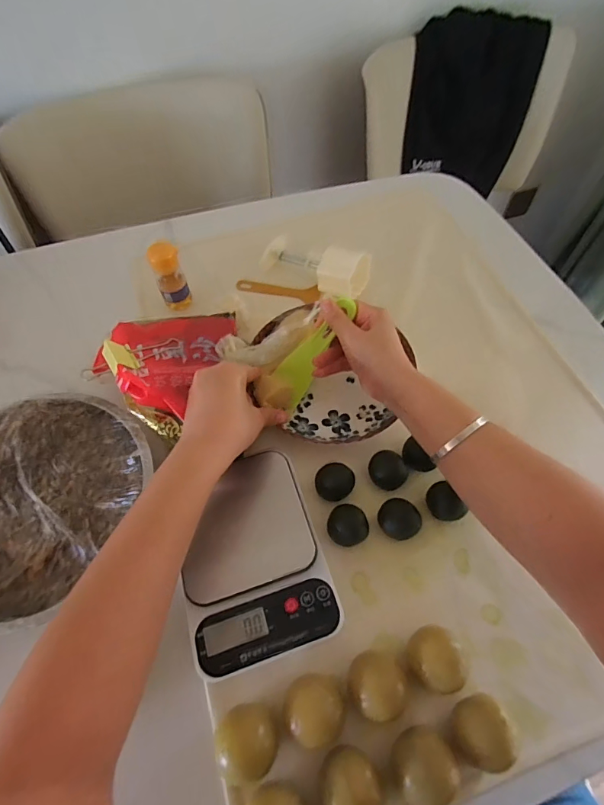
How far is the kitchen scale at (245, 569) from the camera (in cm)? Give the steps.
Endpoints: (238, 459), (304, 647)
True size ≈ 18.9 cm
Apparent size = sqrt((304 - 238)^2 + (647 - 459)^2) = 199 px
Focal length ≈ 420 px
Distance = focal length * true size / apparent size = 420 * 18.9 / 199 = 39.9 cm
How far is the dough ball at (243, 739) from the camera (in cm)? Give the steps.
Endpoints: (246, 703), (246, 784)
True size ≈ 6.4 cm
Apparent size = 784 - 703 = 81 px
Distance = focal length * true size / apparent size = 420 * 6.4 / 81 = 33.2 cm
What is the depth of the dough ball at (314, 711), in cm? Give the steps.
Endpoints: (314, 673), (314, 750)
True size ≈ 6.1 cm
Apparent size = 750 - 673 = 77 px
Distance = focal length * true size / apparent size = 420 * 6.1 / 77 = 33.3 cm
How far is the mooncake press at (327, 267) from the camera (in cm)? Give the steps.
Endpoints: (262, 257), (369, 279)
True size ≈ 15.3 cm
Apparent size = sqrt((369 - 262)^2 + (279 - 257)^2) = 109 px
Distance = focal length * true size / apparent size = 420 * 15.3 / 109 = 59.0 cm
